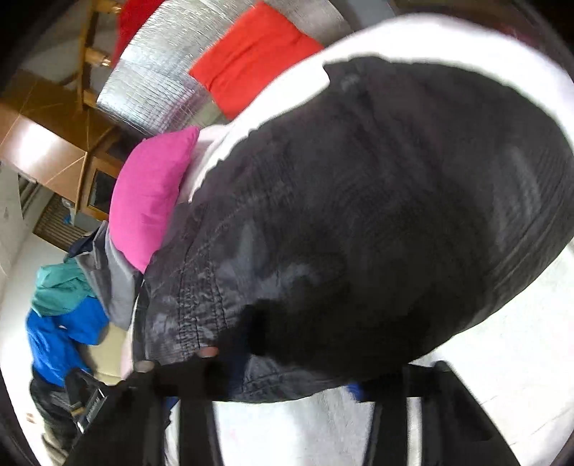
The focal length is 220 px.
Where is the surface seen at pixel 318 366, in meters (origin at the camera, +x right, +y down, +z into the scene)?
(0.012, 0.048, 0.082)

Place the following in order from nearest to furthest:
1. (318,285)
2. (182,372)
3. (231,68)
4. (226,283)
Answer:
(182,372) < (318,285) < (226,283) < (231,68)

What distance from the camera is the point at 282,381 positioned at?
9.1 centimetres

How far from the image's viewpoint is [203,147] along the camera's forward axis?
1.632 feet

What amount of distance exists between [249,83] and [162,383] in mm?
736

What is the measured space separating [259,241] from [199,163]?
1.524 feet

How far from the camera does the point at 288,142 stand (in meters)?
0.15

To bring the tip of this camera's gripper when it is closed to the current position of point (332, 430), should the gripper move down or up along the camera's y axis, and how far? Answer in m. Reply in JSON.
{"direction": "down", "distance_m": 0.084}

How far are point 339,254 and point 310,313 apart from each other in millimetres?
28

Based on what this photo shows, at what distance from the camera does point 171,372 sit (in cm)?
6.8

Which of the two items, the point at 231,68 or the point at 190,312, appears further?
the point at 231,68

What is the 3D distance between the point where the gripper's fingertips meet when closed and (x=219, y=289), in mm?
47

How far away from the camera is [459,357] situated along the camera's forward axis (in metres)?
0.08

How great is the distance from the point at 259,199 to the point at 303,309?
0.08 meters

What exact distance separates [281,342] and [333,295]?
0.110ft

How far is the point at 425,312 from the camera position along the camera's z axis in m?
0.07

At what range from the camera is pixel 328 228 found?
0.10 metres

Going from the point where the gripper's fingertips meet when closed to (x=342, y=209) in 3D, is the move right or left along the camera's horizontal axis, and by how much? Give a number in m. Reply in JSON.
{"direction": "right", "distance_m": 0.023}

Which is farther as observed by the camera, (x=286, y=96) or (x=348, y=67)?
(x=286, y=96)

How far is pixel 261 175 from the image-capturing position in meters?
0.15

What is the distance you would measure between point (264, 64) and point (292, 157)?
0.62 m

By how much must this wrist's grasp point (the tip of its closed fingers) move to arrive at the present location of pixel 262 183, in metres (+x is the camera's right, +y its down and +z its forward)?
(-0.020, -0.083, 0.018)

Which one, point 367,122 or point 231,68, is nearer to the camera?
point 367,122

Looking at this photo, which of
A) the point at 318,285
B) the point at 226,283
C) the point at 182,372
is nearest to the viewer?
the point at 182,372

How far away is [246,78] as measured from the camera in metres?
0.52

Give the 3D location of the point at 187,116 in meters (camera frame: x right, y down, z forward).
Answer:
(-0.459, -0.602, 0.776)

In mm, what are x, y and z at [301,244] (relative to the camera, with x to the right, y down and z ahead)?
(5, -3, 107)
